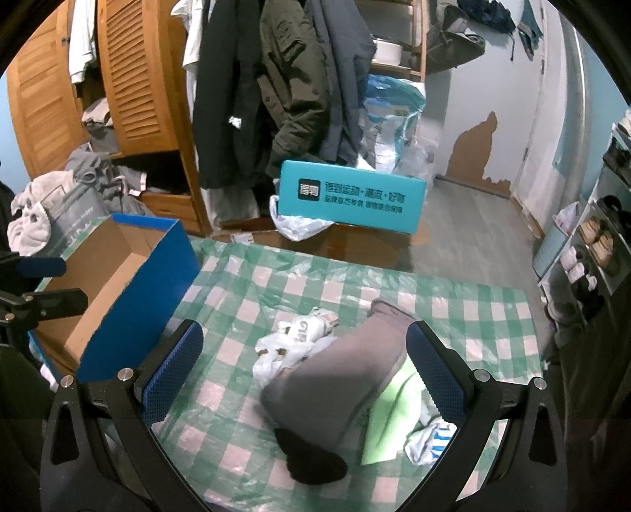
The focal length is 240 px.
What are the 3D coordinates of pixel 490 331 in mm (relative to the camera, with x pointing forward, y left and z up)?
(296, -300, -125)

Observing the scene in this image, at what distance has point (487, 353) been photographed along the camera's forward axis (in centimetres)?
27.6

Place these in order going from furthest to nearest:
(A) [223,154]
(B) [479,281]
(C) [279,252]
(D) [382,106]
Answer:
(B) [479,281] → (A) [223,154] → (D) [382,106] → (C) [279,252]

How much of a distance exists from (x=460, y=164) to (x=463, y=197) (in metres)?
0.24

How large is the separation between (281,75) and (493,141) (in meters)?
1.44

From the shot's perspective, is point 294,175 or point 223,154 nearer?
point 294,175

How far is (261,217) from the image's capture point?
3.167ft

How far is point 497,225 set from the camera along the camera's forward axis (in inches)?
42.61

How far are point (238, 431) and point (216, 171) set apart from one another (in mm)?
628

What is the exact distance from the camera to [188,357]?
86 millimetres

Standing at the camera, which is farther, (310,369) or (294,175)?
(294,175)

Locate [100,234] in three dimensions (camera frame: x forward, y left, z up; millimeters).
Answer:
(367, 420, 43)

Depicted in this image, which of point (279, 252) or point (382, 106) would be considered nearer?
point (279, 252)

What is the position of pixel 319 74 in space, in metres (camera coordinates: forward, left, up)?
(0.411, -0.030, 0.381)

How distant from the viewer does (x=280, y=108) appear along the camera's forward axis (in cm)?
57.5

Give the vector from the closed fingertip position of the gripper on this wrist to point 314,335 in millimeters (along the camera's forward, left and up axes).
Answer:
(168, -10, -66)

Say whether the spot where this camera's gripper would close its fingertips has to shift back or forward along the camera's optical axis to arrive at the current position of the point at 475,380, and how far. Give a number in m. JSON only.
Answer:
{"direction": "back", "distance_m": 0.072}

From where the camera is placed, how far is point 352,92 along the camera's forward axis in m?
0.43

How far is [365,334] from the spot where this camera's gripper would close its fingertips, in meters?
0.15

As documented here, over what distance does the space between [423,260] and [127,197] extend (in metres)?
1.36

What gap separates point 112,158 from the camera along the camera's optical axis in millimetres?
831

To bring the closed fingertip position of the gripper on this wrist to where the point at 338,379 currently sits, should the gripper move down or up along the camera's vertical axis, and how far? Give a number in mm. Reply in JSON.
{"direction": "down", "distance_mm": 93}

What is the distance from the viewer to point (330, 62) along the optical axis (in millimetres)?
418

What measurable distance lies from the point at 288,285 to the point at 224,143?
46.2cm

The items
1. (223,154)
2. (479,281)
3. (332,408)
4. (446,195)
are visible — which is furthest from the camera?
(446,195)

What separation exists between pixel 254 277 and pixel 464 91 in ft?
5.14

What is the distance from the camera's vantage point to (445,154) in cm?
131.1
